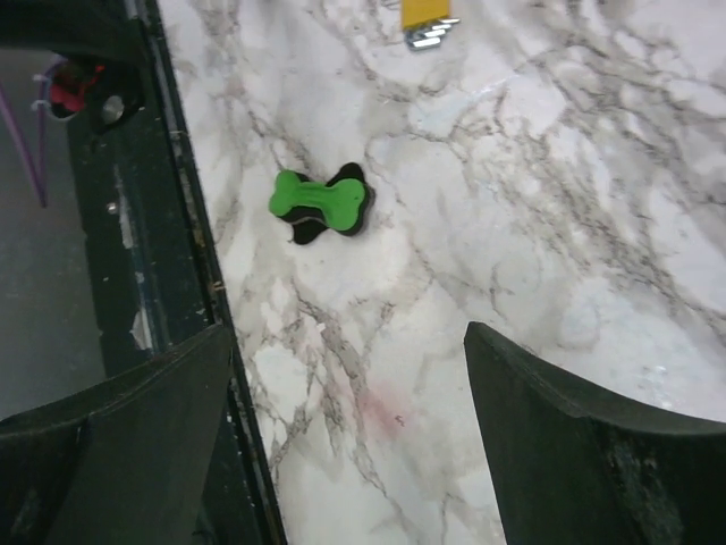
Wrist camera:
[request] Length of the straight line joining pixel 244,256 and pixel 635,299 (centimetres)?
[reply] Close to 26.8 centimetres.
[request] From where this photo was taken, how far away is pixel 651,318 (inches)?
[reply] Approximately 9.1 inches.
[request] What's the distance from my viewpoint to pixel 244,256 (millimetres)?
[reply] Close to 351 millimetres.
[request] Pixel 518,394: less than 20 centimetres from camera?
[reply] yes
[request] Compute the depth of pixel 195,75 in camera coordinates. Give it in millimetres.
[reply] It's roughly 406 millimetres from the lens.
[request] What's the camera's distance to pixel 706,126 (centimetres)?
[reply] The depth is 23.2 centimetres.
